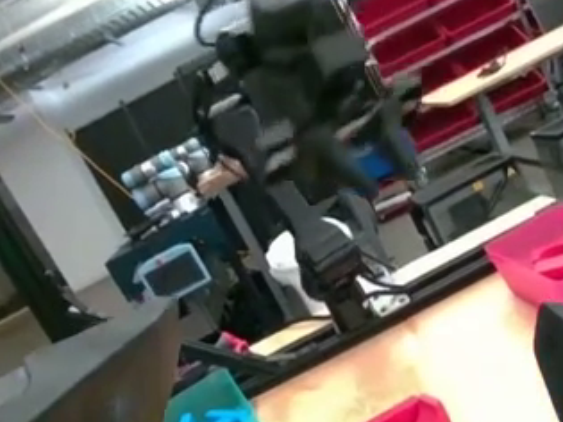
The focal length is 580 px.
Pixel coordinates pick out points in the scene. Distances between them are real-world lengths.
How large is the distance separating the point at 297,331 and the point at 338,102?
0.524 m

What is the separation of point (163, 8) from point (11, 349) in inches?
131.18

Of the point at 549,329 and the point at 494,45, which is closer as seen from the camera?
the point at 549,329

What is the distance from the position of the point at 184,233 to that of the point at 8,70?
10.488ft

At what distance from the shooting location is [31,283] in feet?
2.556

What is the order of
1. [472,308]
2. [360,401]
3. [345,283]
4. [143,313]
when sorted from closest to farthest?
[143,313] → [360,401] → [472,308] → [345,283]

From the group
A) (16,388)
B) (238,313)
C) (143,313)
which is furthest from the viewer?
(238,313)

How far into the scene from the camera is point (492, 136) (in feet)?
11.248

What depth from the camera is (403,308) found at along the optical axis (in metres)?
0.816

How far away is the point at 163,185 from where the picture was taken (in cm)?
286.3

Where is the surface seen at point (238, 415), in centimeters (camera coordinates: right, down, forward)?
(-5.4, 26.3, 74.1)

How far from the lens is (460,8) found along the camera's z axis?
4.503 metres

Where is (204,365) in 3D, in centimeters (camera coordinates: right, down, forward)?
(-11.2, 22.8, 85.5)

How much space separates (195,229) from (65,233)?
9.681 feet

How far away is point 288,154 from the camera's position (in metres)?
0.518

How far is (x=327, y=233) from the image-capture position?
2.655ft

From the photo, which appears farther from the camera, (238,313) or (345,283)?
(238,313)

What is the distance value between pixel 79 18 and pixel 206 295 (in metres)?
2.969

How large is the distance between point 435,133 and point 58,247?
3.496 m

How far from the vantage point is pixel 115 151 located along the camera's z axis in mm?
5225

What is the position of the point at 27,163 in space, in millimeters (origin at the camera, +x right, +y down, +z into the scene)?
(-2295, -429, 5344)

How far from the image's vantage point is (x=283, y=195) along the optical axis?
32.33 inches

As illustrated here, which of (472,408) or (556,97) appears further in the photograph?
(556,97)
